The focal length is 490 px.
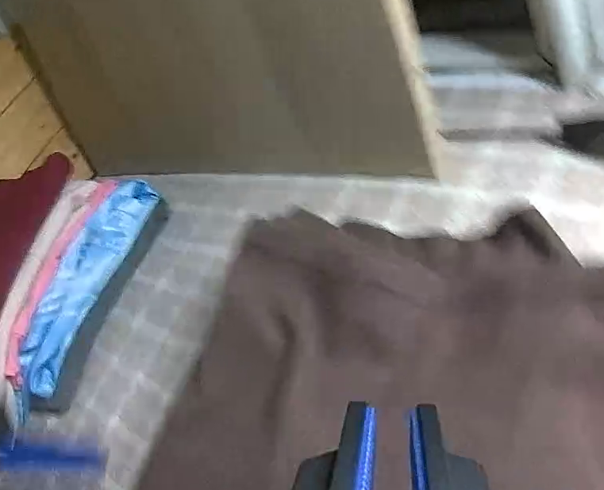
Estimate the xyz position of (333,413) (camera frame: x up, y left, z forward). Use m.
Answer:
(-0.081, -0.014, 0.226)

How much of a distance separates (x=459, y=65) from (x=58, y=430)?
1.464ft

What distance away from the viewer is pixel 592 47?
305 mm

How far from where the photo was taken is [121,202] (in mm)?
418

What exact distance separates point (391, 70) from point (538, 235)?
132 millimetres

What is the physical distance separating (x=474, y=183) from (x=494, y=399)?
0.499ft

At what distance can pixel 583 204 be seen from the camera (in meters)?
0.239

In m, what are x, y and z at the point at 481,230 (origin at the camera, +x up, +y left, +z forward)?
(0.010, -0.102, 0.266)

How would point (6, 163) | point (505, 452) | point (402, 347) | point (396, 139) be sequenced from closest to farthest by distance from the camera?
1. point (505, 452)
2. point (402, 347)
3. point (396, 139)
4. point (6, 163)

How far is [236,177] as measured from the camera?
0.450 m

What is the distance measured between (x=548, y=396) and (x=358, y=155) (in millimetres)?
223

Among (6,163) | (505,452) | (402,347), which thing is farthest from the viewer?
(6,163)

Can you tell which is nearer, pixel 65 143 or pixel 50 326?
pixel 50 326

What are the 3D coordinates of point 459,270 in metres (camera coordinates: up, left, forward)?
(-0.013, -0.084, 0.250)

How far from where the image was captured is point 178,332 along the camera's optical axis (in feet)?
1.133

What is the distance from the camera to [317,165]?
15.07 inches

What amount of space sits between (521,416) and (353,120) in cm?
22.5

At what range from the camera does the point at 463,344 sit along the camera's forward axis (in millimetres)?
216

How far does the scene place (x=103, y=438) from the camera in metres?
0.312

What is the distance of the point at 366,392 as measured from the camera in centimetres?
22.3

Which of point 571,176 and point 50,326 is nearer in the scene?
point 571,176

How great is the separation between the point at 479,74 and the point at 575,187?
0.160 metres
